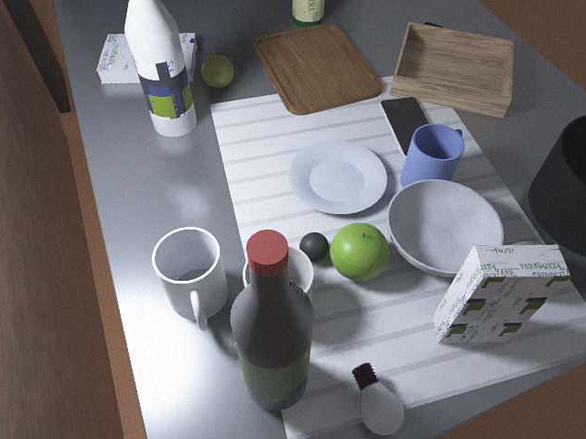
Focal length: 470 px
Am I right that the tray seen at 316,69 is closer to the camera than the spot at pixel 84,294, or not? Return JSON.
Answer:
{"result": true}
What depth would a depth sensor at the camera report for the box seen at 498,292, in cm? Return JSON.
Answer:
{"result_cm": 48.8}
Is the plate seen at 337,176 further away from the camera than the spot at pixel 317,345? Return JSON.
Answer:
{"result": true}
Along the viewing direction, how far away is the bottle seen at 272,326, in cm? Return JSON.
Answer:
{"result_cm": 38.7}
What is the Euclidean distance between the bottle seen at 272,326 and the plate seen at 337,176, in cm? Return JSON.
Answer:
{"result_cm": 42.1}
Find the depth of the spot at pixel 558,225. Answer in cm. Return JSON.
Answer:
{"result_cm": 68.0}
